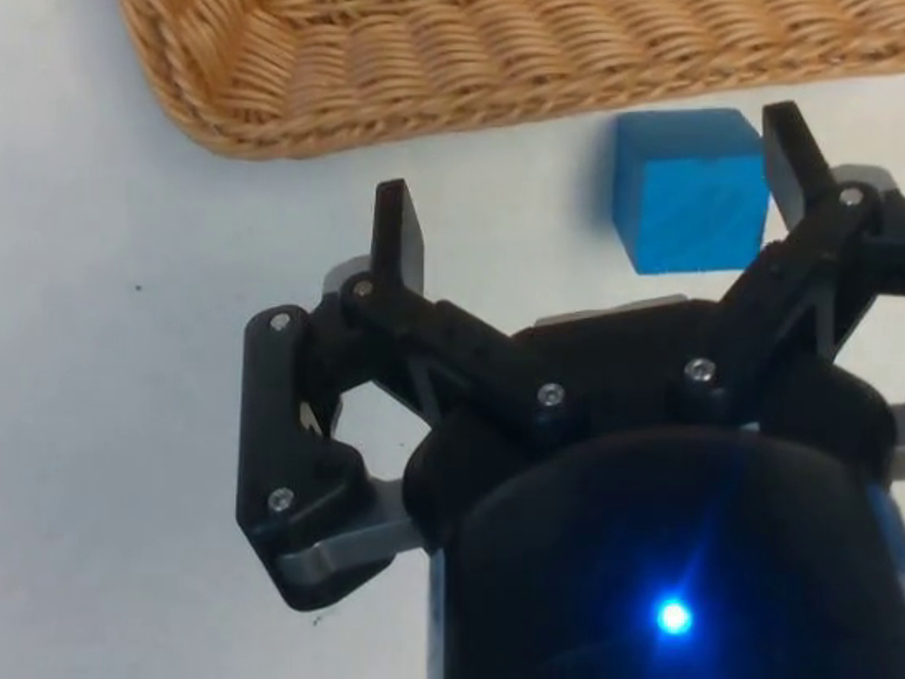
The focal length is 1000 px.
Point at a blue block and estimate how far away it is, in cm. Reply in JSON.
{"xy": [691, 193], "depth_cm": 37.2}
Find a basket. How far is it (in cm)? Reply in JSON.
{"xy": [287, 45], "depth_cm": 36.2}
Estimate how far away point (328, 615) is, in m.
0.548
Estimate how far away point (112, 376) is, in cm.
45.8
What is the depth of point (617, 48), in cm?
34.3
